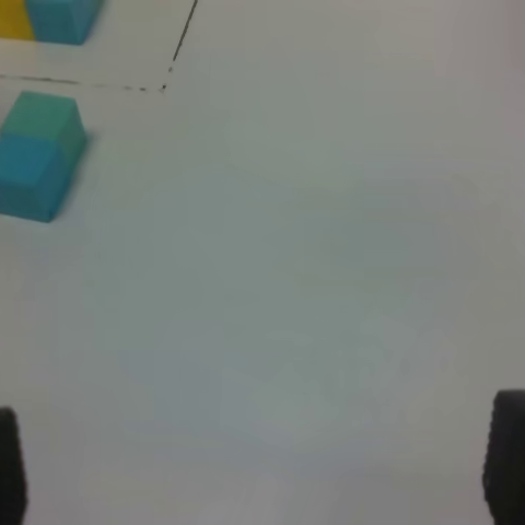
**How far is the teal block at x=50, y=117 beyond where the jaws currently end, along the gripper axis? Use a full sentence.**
Only counting the approach direction, the teal block at x=50, y=117 is forward of the fingertip plane by 13.4 in.

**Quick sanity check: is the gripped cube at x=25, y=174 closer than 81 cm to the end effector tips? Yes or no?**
yes

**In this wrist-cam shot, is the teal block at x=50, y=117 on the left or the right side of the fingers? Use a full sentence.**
Relative to my fingers, the teal block at x=50, y=117 is on my left.

